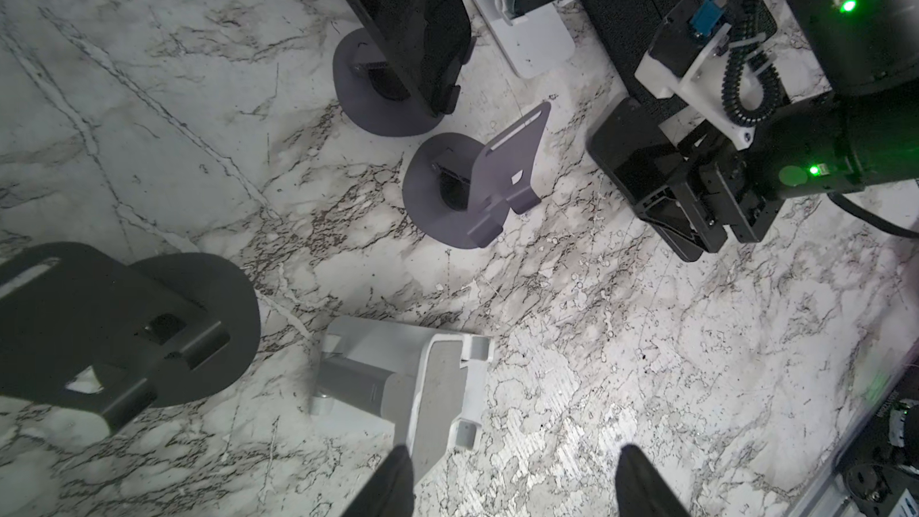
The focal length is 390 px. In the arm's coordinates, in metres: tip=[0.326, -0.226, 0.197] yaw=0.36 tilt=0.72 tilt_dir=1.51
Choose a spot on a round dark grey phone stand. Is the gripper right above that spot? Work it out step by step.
Round dark grey phone stand: pixel (379, 104)
Where the gripper would land: (438, 400)
Offset right in the picture ≈ -0.034 m
Offset up in the picture ≈ 0.185 m
Picture right, in the arm's axes = (cos(yaw), sin(yaw)) = (cos(0.36), sin(0.36)) = (0.936, 0.352)
Picture up, in the arm's axes = (-sin(yaw), cos(yaw)) = (-0.352, 0.936)
Move = offset right × picture right + offset up × picture up = -0.034 × (0.936, 0.352) + 0.185 × (-0.352, 0.936) = (-0.097, 0.161) m
Goal = tip + move = (0.326, -0.226) + (-0.097, 0.161) = (0.229, -0.065) m
Length of the move = √((-0.097)² + 0.161²) = 0.188 m
Lined up (within 0.02 m)? 0.188 ≥ 0.02, so no
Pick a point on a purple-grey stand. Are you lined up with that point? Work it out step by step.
Purple-grey stand: pixel (479, 180)
Where the gripper would land: (438, 400)
Offset right in the picture ≈ 0.021 m
Offset up in the picture ≈ 0.106 m
Picture right, in the arm's axes = (cos(yaw), sin(yaw)) = (cos(0.36), sin(0.36)) = (0.936, 0.352)
Picture up, in the arm's axes = (-sin(yaw), cos(yaw)) = (-0.352, 0.936)
Move = offset right × picture right + offset up × picture up = 0.021 × (0.936, 0.352) + 0.106 × (-0.352, 0.936) = (-0.018, 0.107) m
Goal = tip + move = (0.326, -0.226) + (-0.018, 0.107) = (0.308, -0.119) m
Length of the move = √((-0.018)² + 0.107²) = 0.109 m
Lined up (within 0.02 m)? 0.109 ≥ 0.02, so no
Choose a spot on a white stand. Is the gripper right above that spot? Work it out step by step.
White stand: pixel (532, 37)
Where the gripper would land: (438, 400)
Offset right in the picture ≈ 0.086 m
Offset up in the picture ≈ 0.259 m
Picture right, in the arm's axes = (cos(yaw), sin(yaw)) = (cos(0.36), sin(0.36)) = (0.936, 0.352)
Picture up, in the arm's axes = (-sin(yaw), cos(yaw)) = (-0.352, 0.936)
Move = offset right × picture right + offset up × picture up = 0.086 × (0.936, 0.352) + 0.259 × (-0.352, 0.936) = (-0.011, 0.273) m
Goal = tip + move = (0.326, -0.226) + (-0.011, 0.273) = (0.315, 0.047) m
Length of the move = √((-0.011)² + 0.273²) = 0.273 m
Lined up (within 0.02 m)? 0.273 ≥ 0.02, so no
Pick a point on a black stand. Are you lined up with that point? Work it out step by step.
Black stand: pixel (76, 332)
Where the gripper would land: (438, 400)
Offset right in the picture ≈ -0.140 m
Offset up in the picture ≈ 0.032 m
Picture right, in the arm's axes = (cos(yaw), sin(yaw)) = (cos(0.36), sin(0.36)) = (0.936, 0.352)
Picture up, in the arm's axes = (-sin(yaw), cos(yaw)) = (-0.352, 0.936)
Move = offset right × picture right + offset up × picture up = -0.140 × (0.936, 0.352) + 0.032 × (-0.352, 0.936) = (-0.142, -0.019) m
Goal = tip + move = (0.326, -0.226) + (-0.142, -0.019) = (0.184, -0.245) m
Length of the move = √((-0.142)² + (-0.019)²) = 0.143 m
Lined up (within 0.02 m)? 0.143 ≥ 0.02, so no
